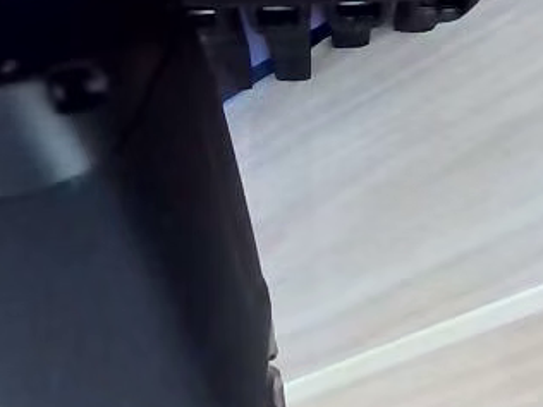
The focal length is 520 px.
[request] Which lies at a shorter distance from the camera: pixel (337, 143) or pixel (71, 59)?
[reply] Pixel (71, 59)
[request] Let me know whether pixel (110, 131) is farther from the camera than 9 cm.
[reply] No
[request] I want to know how far pixel (110, 131) is from pixel (213, 392). Answer in cm. No need to be exact.
[reply] About 4 cm
[request] If I drew a straight line from pixel (140, 292) to pixel (337, 143), how long would it be? Answer in cm. No need to be exact.
[reply] About 14 cm
[request] i need the depth for pixel (213, 392)
Answer in cm. No need to be exact.
[reply] About 7 cm
[request] what is distance of pixel (303, 136) to the camera
Answer in cm. No need to be exact.
[reply] About 20 cm
